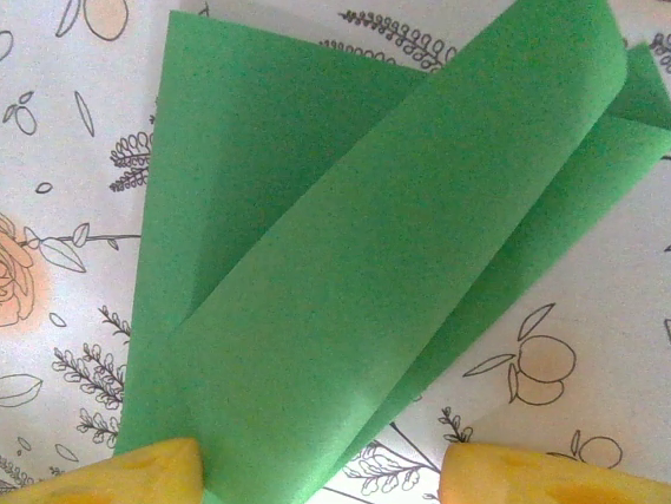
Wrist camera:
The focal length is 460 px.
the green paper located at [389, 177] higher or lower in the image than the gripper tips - higher
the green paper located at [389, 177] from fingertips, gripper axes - 0.4 inches to the right, then 2.2 inches up, then 0.3 inches forward
